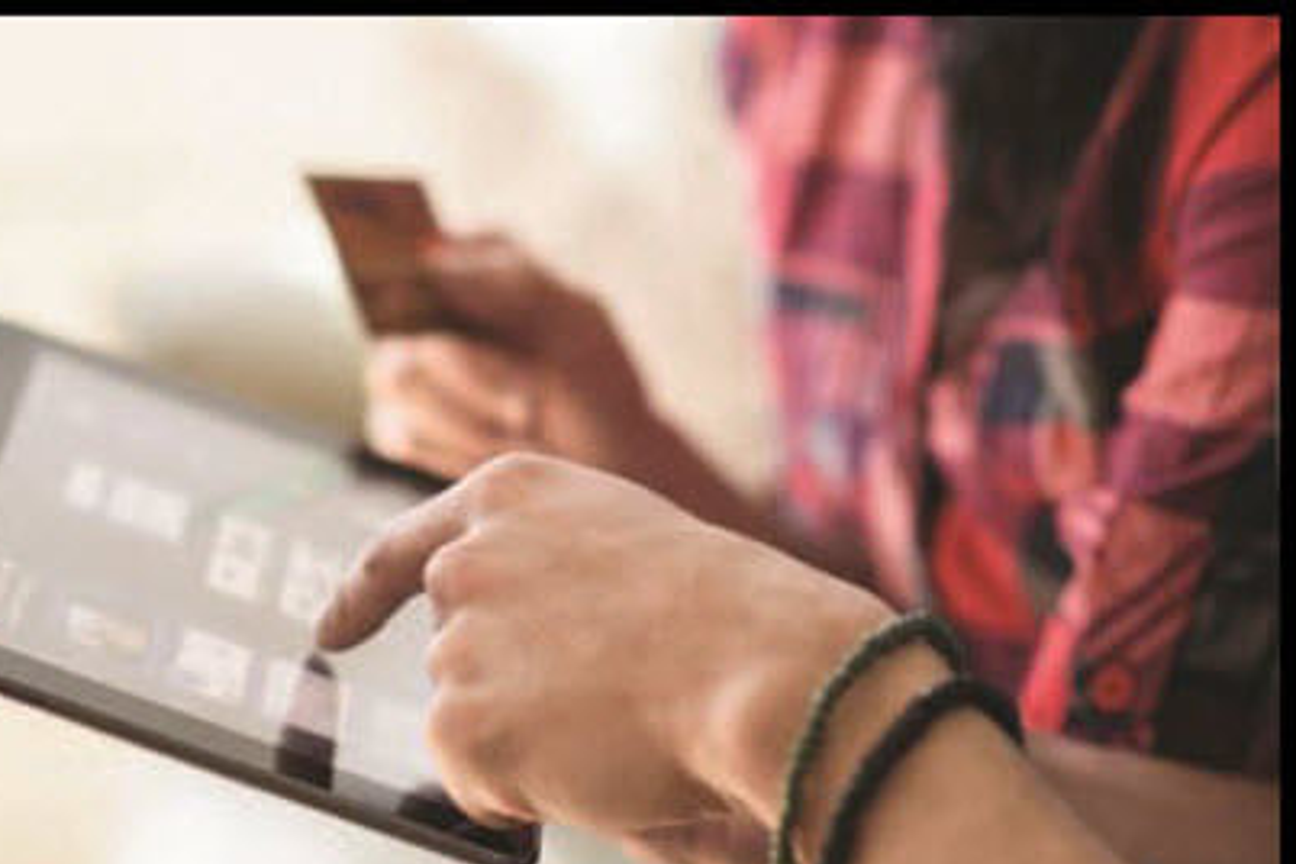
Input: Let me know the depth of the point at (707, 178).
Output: 1264 mm.
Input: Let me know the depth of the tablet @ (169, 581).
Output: 802 mm.
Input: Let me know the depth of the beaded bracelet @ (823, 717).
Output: 674 mm.
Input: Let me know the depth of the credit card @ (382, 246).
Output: 884 mm.
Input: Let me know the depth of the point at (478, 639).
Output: 707 mm.
